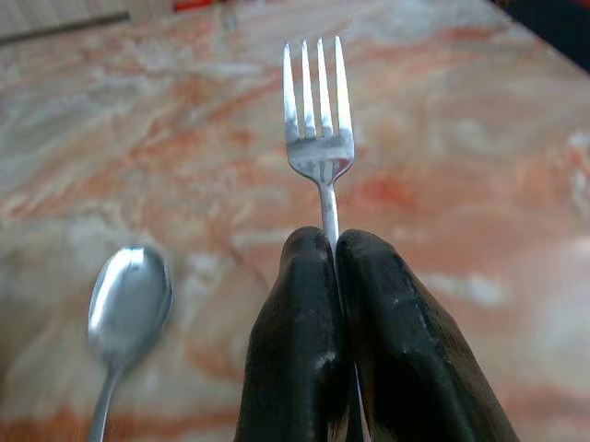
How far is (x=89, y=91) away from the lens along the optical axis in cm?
42.2

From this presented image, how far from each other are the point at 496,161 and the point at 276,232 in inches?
5.21

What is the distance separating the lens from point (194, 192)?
0.797 ft

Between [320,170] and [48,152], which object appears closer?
[320,170]

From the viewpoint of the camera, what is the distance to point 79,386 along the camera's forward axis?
0.152m

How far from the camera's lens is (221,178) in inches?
9.80

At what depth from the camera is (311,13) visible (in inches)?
19.56

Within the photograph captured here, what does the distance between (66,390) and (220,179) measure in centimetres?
14.4

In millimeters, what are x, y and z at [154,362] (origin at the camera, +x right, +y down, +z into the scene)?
(-59, 60, 154)

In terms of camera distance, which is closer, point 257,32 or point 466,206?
point 466,206

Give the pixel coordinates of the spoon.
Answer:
[127,303]

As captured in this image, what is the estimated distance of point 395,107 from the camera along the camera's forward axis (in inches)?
10.93

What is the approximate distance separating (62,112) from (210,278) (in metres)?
0.320

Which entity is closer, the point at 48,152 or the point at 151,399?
the point at 151,399

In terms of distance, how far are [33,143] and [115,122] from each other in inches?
3.08

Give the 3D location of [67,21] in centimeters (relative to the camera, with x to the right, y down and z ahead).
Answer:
(-54.9, -47.3, 89.3)

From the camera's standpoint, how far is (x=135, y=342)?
0.157 meters

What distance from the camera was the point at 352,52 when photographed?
370 millimetres
